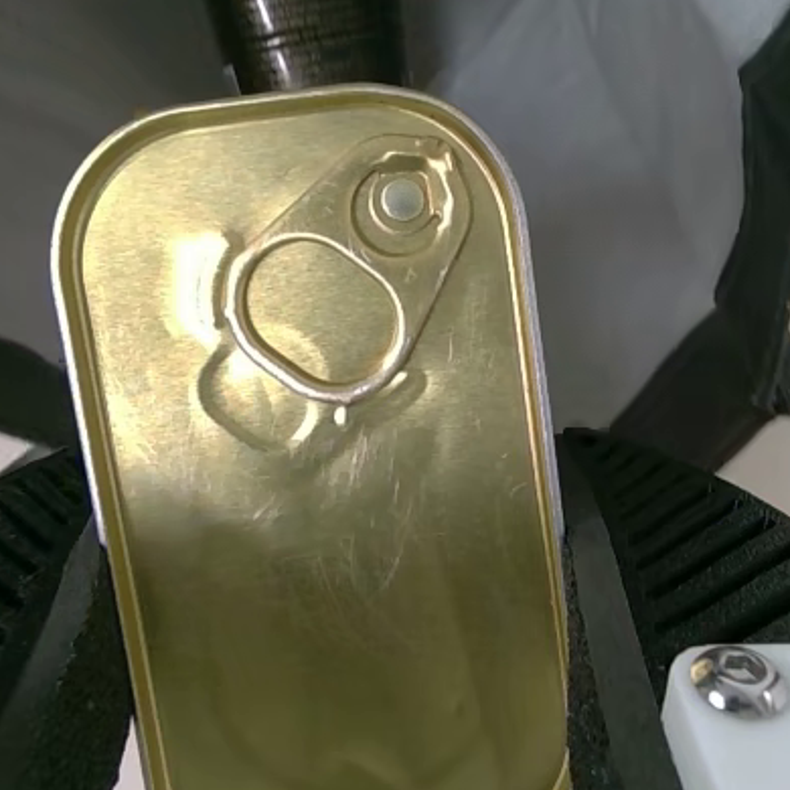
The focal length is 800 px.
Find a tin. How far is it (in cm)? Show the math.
Location: (345, 618)
Opposite edges: (100, 520), (552, 462)
Apparent size = sqrt((552 - 100)^2 + (520 - 462)^2) = 456 px
Real size: about 5.2 cm
Distance from the camera = focal length * real size / apparent size = 800 * 5.2 / 456 = 9.1 cm
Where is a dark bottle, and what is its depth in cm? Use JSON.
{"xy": [310, 1], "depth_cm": 25.6}
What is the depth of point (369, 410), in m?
0.09
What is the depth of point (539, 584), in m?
0.09
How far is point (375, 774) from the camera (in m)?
0.09
